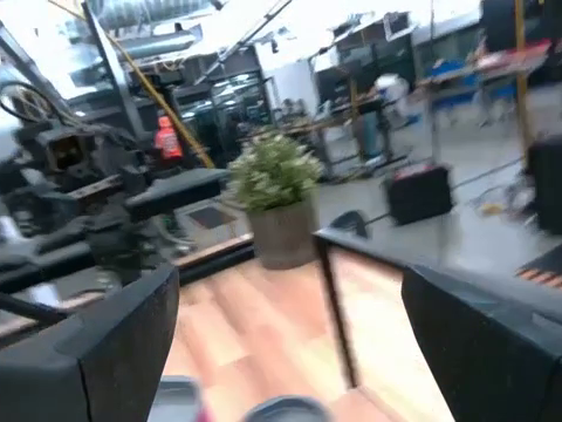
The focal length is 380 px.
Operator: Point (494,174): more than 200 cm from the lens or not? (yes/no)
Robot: Yes
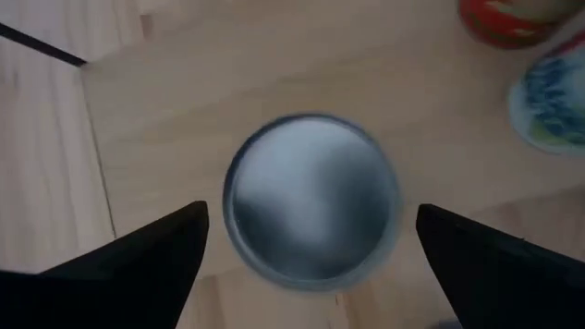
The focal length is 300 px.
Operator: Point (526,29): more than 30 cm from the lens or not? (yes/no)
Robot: No
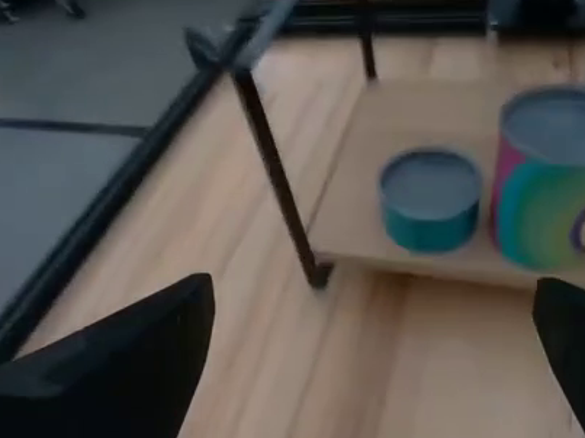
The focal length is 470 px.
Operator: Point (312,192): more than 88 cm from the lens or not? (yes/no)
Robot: No
